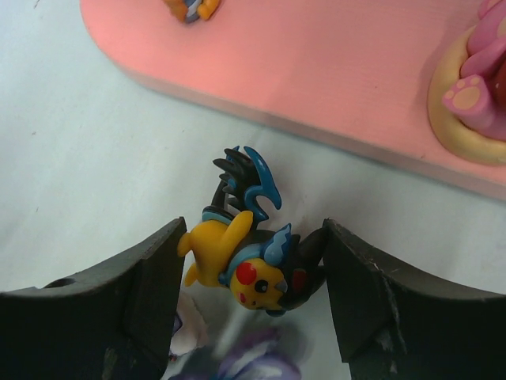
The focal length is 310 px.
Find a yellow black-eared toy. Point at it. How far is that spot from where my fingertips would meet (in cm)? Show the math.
Where the fingertips would meet: at (254, 227), depth ≈ 14.9 cm
Yellow black-eared toy: at (271, 271), depth ≈ 11.5 cm
Ahead = object depth - fingertip depth = 11.5 - 14.9 = -3.4 cm
Right of the fingertips ≈ 0.7 cm
Down from the fingertips ≈ 1.3 cm
Total distance = √(ahead² + right² + down²) = √((-3.4)² + 0.7² + 1.3²) = 3.7 cm
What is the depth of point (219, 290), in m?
0.158
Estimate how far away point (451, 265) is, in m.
0.142
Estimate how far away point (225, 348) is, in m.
0.150
